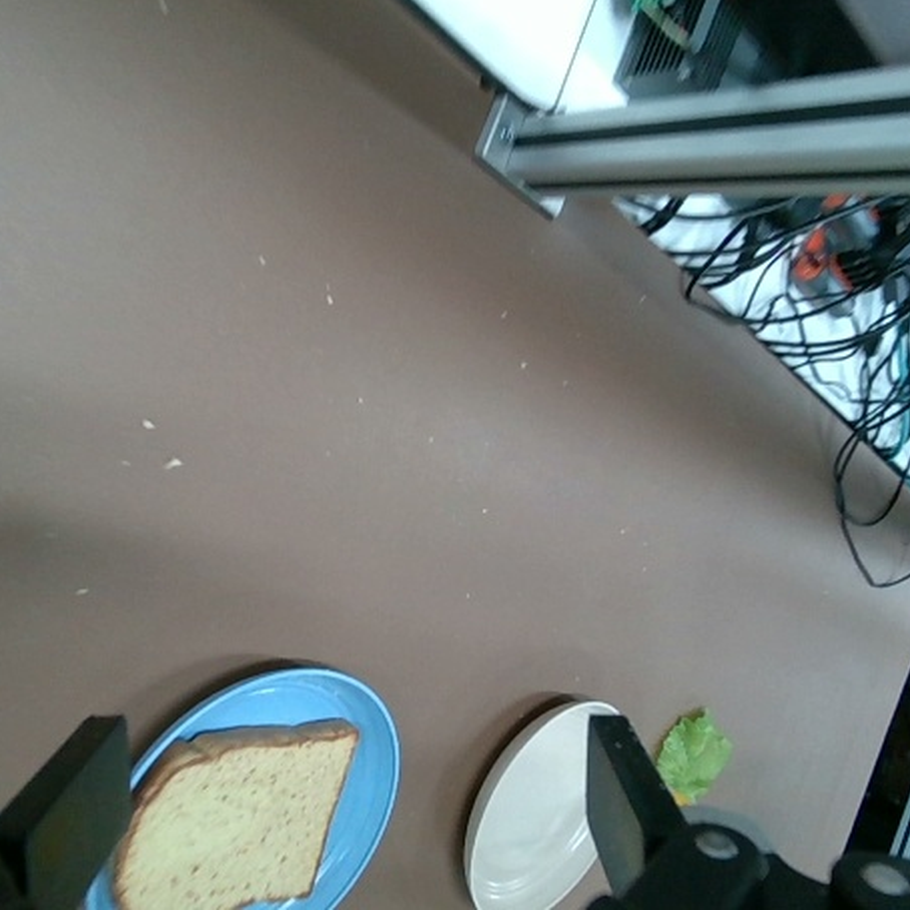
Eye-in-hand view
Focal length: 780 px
How far must the end effector move forward until its tips are level with the bread slice? [centimeters] Just the number.
25.9
Please report the left/right offset of the bread slice from the gripper. [centimeters]
left 8.9
The blue plate at (289, 698) — how far ahead of the fingertips along the approach axis? [centimeters] Just the number.
29.1
Determine whether the blue plate at (289, 698) is positioned to the right of the gripper in the frame.
no
How much do I need to move up or down, in my own frame, to center the gripper on the bread slice? [centimeters]
down 16.9
